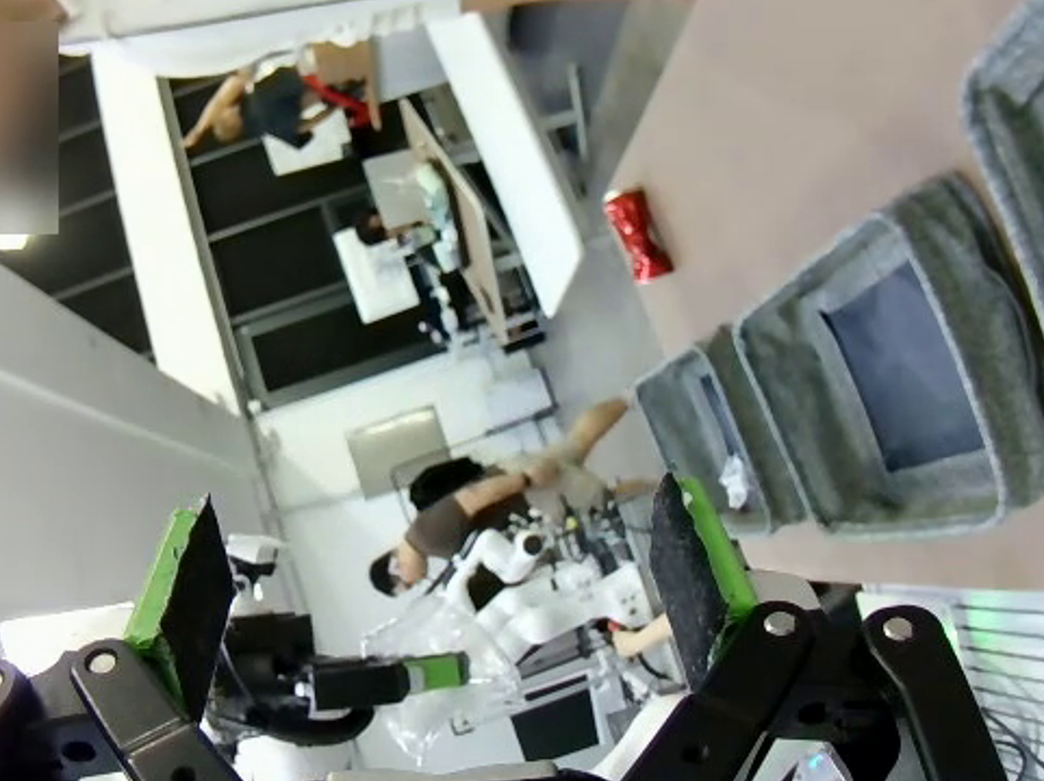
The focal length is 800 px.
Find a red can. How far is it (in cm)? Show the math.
Position in the image: (626, 207)
Endpoints: (619, 191), (653, 276)
Size in pixels = √((653 − 619)² + (276 − 191)²) = 92 px
Actual size ≈ 11.7 cm
Depth = focal length × actual size / size in pixels = 800 × 11.7 / 92 = 101.7 cm
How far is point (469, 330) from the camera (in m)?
5.391
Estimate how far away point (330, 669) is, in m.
0.486
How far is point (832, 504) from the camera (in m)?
0.631
